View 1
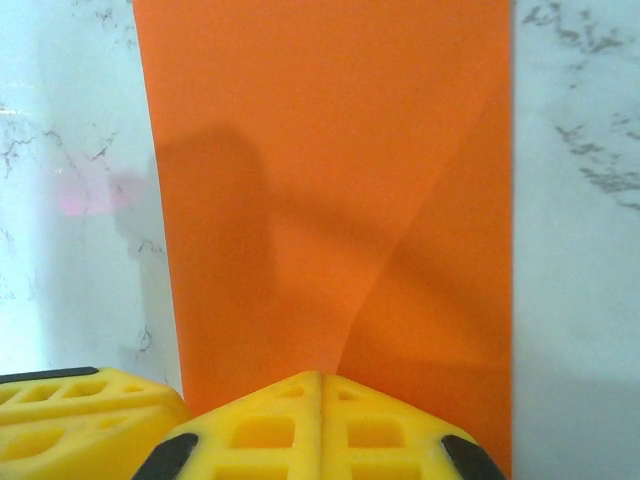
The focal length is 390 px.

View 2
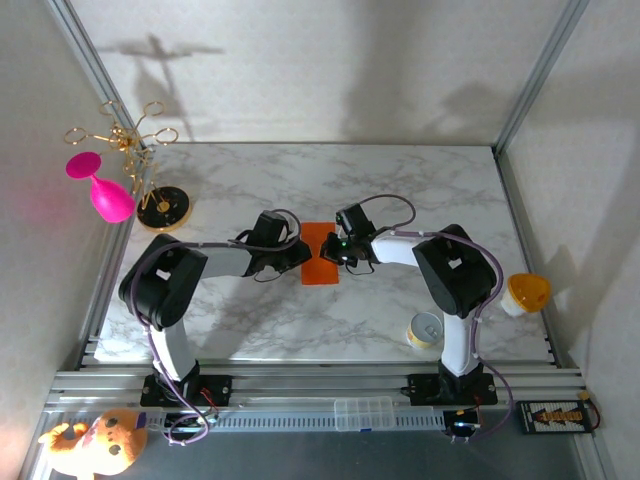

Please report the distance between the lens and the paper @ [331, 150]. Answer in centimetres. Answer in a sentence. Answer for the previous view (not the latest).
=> The camera's distance to the paper @ [331, 150] comes out to 8.3 centimetres.
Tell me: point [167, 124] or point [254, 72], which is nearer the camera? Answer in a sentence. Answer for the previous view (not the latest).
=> In the depth comparison of point [167, 124] and point [254, 72], the closer one is point [254, 72].
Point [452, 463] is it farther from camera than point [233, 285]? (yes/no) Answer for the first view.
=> no
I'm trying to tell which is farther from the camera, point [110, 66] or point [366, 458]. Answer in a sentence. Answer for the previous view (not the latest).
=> Seen from the camera, of point [110, 66] and point [366, 458] the further one is point [110, 66].
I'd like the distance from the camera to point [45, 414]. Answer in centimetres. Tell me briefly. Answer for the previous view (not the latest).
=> The image puts point [45, 414] at a depth of 9.7 centimetres.
